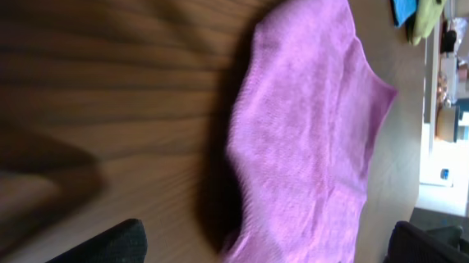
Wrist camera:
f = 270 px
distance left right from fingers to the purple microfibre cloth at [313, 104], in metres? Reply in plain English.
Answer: That's 0.044 meters right.
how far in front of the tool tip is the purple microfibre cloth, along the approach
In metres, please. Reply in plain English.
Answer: The purple microfibre cloth is 0.159 meters ahead.
